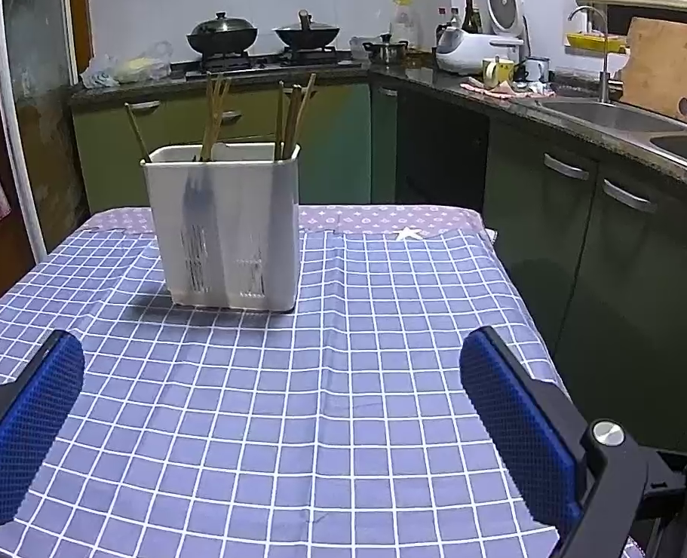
**Between the table seen at (346, 464) and the white utensil holder seen at (227, 227), how much farther out is the latter in inches?**
I'd say 4.2in.

**how far away is the spot at pixel (443, 16) from the camera in this shot
[inches]**
Around 75.2in.

**What depth would a depth sensor at the camera report for the spot at pixel (476, 464) in inches?**
Approximately 11.8in.

**Determine the distance from the table seen at (346, 464) to the white utensil holder seen at (227, 227). [inches]**
~9.1in

**Distance of the spot at pixel (519, 355) relative to the spot at pixel (360, 18) in inches?**
They're about 88.1in apart.

**How far from the camera would you say the spot at pixel (360, 18) is in inches?**
Its depth is about 84.2in.

**What's the distance to the spot at pixel (519, 355) from the camera position in inches?**
Around 15.5in.

